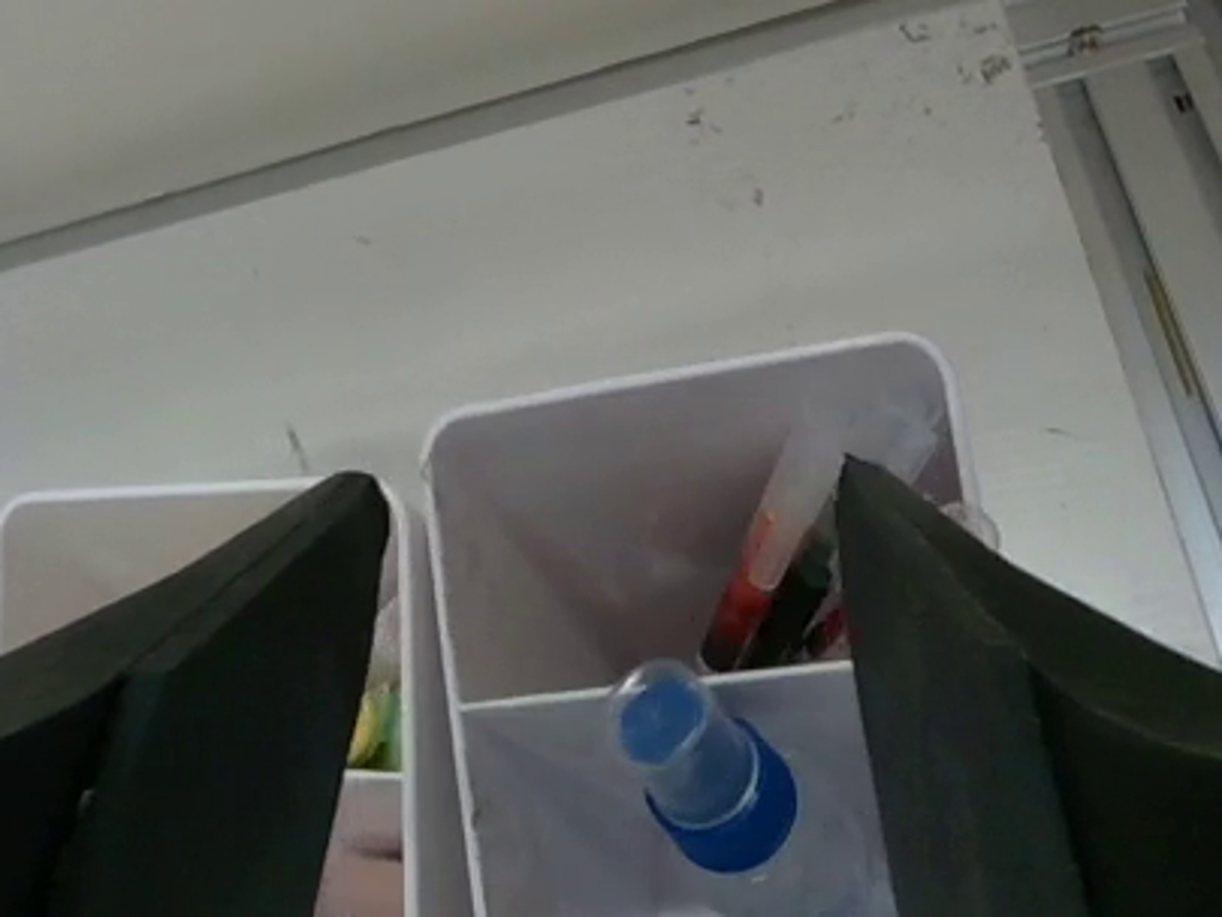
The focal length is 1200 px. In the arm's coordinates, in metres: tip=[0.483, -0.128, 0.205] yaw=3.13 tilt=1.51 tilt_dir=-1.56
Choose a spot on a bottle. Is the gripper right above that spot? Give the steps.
Bottle: at (722, 831)
Where the gripper would land: (732, 670)
Error right in the picture ≈ -0.004 m
Error up in the picture ≈ -0.024 m
Picture right, in the arm's axes = (cos(yaw), sin(yaw)) = (cos(3.13), sin(3.13)) = (-1.000, 0.012)
Picture up, in the arm's axes = (-sin(yaw), cos(yaw)) = (-0.012, -1.000)
Move = error right * picture right + error up * picture up = -0.004 * (-1.000, 0.012) + (-0.024) * (-0.012, -1.000) = (0.004, 0.024) m
Goal = tip + move = (0.483, -0.128) + (0.004, 0.024) = (0.487, -0.104) m
Distance to move = sqrt(0.004^2 + 0.024^2) = 0.024 m
Lined up (within 0.02 m)? 0.024 >= 0.02, so no
